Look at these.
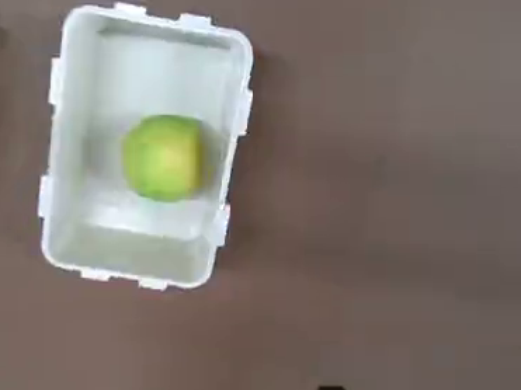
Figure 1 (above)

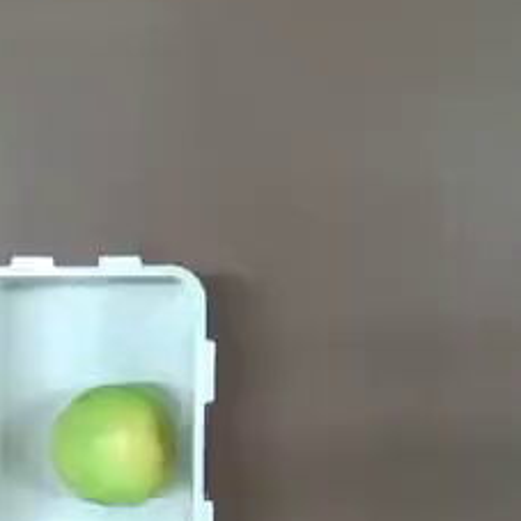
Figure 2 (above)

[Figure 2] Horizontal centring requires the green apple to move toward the right.
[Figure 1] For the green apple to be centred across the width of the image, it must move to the right.
